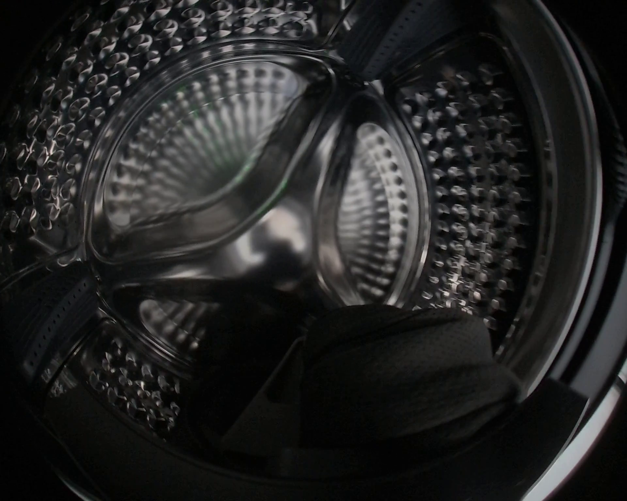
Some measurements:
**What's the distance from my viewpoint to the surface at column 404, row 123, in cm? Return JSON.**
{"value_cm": 19.5}

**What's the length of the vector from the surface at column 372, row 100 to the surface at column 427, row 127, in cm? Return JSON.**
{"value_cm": 8.6}

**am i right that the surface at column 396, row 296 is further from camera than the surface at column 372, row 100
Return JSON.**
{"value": true}

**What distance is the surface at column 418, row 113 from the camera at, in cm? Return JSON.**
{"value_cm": 17.1}

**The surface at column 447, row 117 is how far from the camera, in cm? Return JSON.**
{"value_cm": 14.3}

